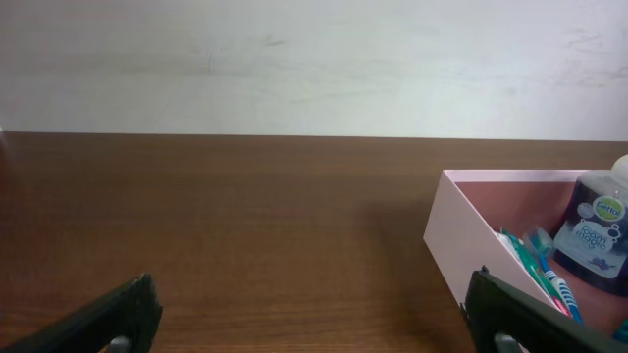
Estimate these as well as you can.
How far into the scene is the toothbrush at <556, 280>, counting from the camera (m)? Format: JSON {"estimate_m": 0.306}
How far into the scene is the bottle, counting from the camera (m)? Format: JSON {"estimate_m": 0.300}
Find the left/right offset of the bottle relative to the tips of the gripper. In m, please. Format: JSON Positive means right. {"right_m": 0.265}
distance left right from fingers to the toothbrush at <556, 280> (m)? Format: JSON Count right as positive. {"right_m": 0.236}
